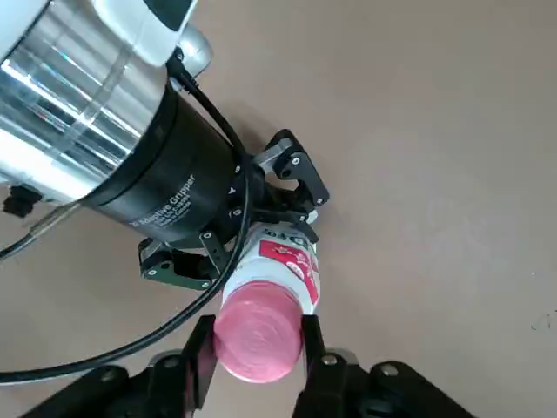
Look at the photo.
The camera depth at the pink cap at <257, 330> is 6 inches.
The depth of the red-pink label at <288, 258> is 8 inches.
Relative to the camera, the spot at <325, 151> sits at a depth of 13 inches.
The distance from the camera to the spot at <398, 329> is 14 inches.
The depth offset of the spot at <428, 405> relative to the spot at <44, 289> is -11 inches.
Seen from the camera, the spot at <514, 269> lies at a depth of 13 inches.
